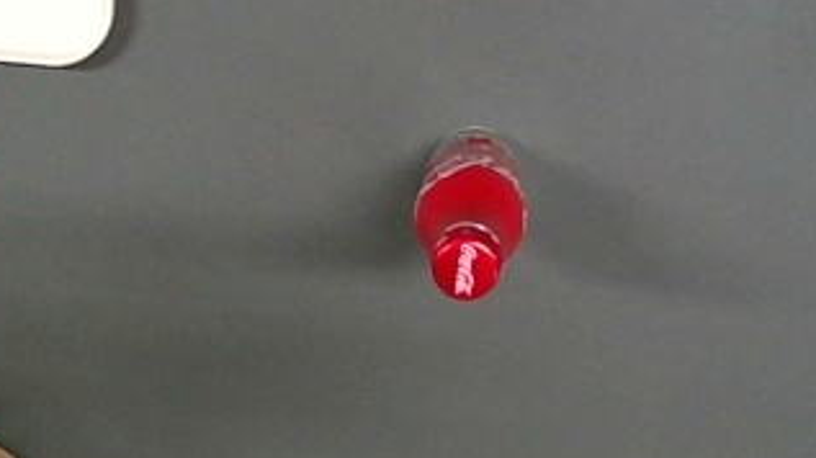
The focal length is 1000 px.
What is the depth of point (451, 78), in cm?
56.6
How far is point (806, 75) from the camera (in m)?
0.561
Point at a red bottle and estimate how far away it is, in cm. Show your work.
Location: (472, 204)
Edges: (415, 214), (526, 214)
Span in the image = 526 - 415 = 111 px
Real span ≈ 5.1 cm
Distance = focal length · real span / span in the image = 1000 · 5.1 / 111 = 45.9 cm
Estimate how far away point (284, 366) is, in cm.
60.3
